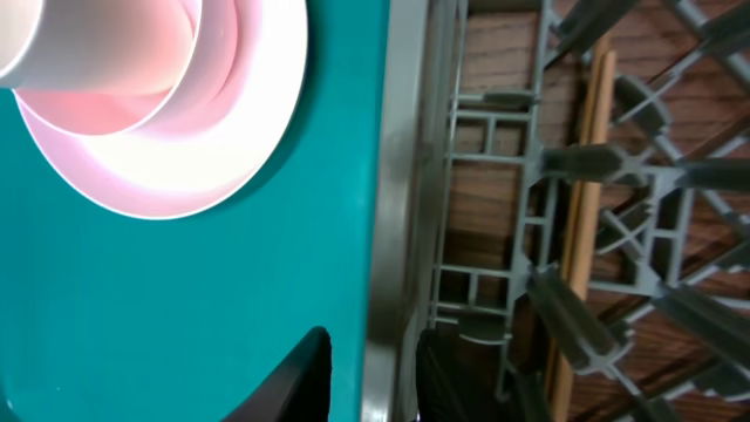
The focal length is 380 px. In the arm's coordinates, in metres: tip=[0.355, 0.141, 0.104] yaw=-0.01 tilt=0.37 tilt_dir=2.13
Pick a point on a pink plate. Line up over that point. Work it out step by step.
Pink plate: pixel (155, 175)
Spot straight below the gripper: (377, 334)
Offset right in the picture ≈ -0.150 m
Offset up in the picture ≈ 0.038 m
Picture right, in the arm's axes = (cos(yaw), sin(yaw)) = (cos(-0.01), sin(-0.01)) = (1.000, -0.010)
Picture up, in the arm's axes = (-sin(yaw), cos(yaw)) = (0.010, 1.000)
Move = offset right × picture right + offset up × picture up = -0.150 × (1.000, -0.010) + 0.038 × (0.010, 1.000) = (-0.150, 0.040) m
Goal = tip + move = (0.355, 0.141) + (-0.150, 0.040) = (0.205, 0.181) m
Length of the move = √((-0.150)² + 0.040²) = 0.155 m
Lined up already (within 0.02 m)? 0.155 ≥ 0.02, so no
